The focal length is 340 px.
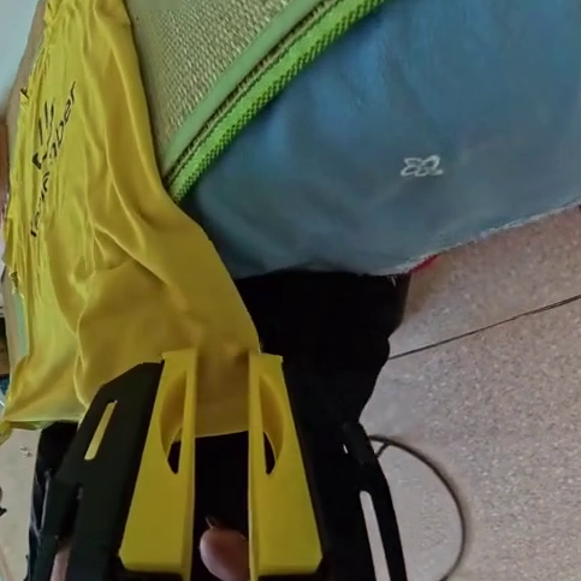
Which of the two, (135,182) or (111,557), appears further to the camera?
(135,182)

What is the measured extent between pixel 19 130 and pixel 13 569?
3775 millimetres

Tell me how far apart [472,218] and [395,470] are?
640 mm

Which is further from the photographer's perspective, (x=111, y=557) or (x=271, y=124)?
(x=271, y=124)

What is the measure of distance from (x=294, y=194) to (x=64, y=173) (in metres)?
0.34

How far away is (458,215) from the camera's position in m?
0.26

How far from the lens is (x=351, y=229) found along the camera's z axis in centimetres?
24.3

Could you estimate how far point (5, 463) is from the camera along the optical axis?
214.1 cm

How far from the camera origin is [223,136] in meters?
0.15

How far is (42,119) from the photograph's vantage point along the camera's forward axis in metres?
0.48

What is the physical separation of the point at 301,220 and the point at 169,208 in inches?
3.26

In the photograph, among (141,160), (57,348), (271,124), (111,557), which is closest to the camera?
(111,557)

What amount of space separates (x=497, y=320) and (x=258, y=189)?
582mm

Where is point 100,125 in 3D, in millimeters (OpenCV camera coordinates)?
(-152, -149, 244)

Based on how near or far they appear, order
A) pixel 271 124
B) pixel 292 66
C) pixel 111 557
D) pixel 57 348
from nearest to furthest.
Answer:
pixel 111 557 → pixel 292 66 → pixel 271 124 → pixel 57 348

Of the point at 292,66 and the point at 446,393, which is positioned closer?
the point at 292,66

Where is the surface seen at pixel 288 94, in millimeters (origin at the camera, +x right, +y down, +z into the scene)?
(2, -86, 139)

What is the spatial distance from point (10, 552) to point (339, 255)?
154.37 inches

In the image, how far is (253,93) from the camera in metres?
0.14

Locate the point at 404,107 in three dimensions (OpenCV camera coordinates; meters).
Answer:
(0.053, -0.083, 0.142)

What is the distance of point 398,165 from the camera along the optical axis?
17.8 centimetres

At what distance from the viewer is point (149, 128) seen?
19.1 centimetres

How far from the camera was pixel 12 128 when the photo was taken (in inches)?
30.19
